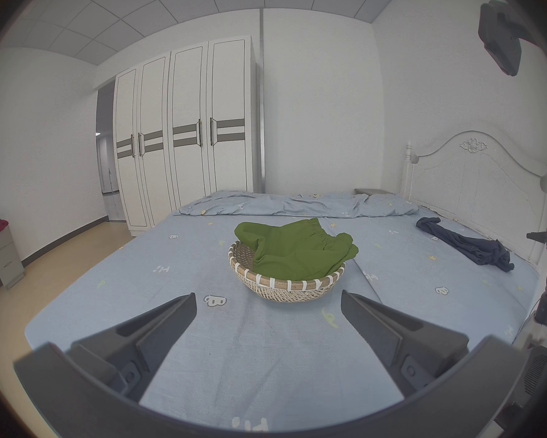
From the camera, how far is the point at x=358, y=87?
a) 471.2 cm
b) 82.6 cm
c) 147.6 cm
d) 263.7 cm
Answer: c
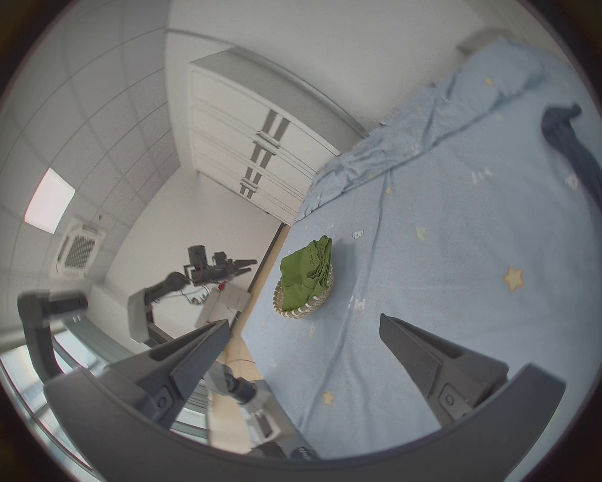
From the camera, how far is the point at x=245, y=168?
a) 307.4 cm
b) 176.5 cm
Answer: b
